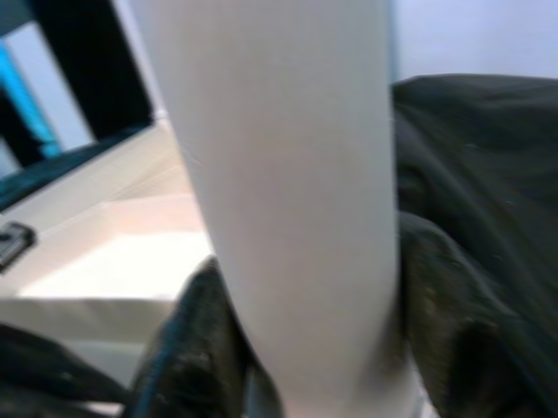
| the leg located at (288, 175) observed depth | 5.5 cm. |
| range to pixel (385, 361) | 6.9 cm. |
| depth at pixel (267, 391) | 7.1 cm. |
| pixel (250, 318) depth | 6.7 cm. |
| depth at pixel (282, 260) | 5.9 cm. |
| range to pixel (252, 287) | 6.3 cm. |
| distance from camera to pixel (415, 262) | 6.7 cm. |
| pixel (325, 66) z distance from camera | 5.2 cm. |
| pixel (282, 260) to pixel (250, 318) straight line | 1.5 cm. |
